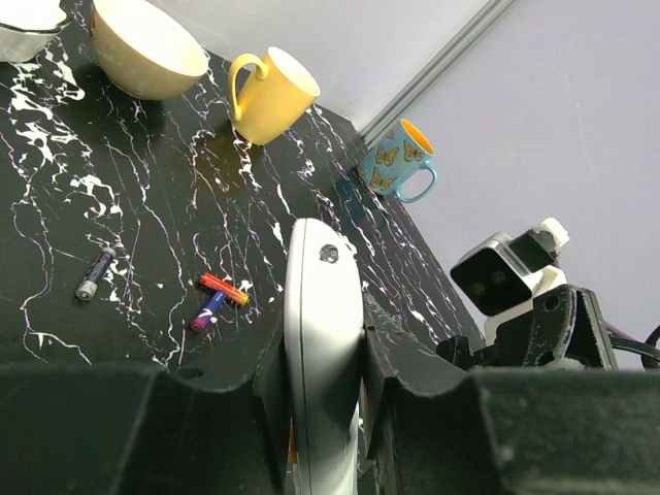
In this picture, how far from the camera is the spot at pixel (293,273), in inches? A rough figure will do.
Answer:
approx. 4 in
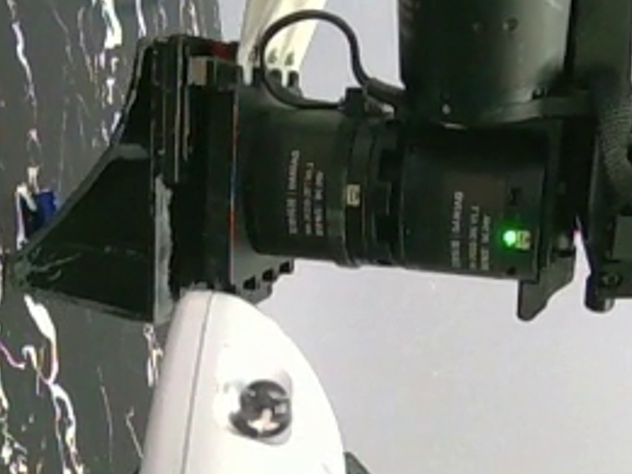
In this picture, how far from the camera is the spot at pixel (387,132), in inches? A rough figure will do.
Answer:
approx. 13 in
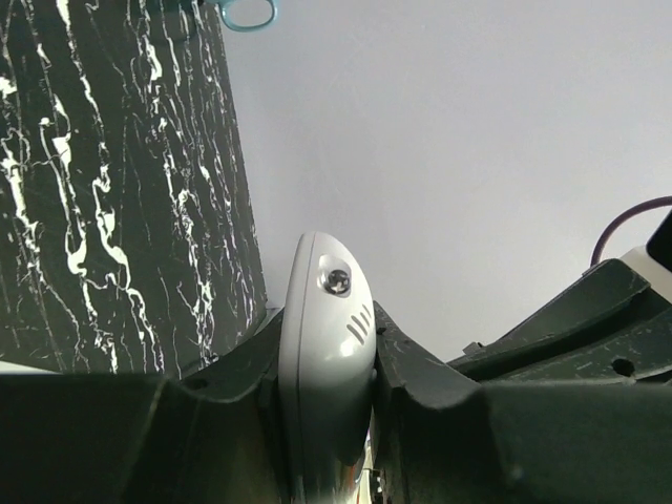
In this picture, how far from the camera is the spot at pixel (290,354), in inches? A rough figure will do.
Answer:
approx. 3 in
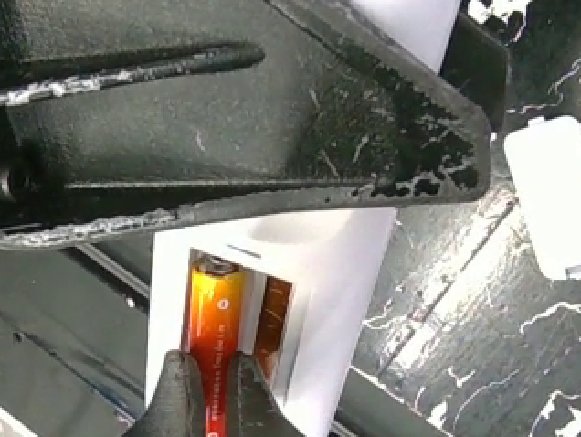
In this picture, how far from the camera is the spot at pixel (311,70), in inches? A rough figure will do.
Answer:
approx. 4 in
